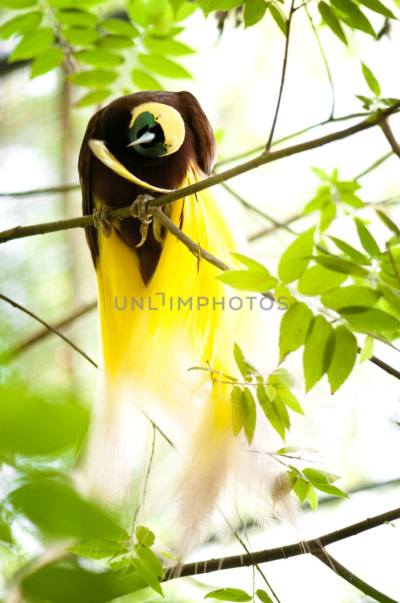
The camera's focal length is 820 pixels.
From one end to the other, the green leaf at column 64, row 512 is roughly 9.0 centimeters.
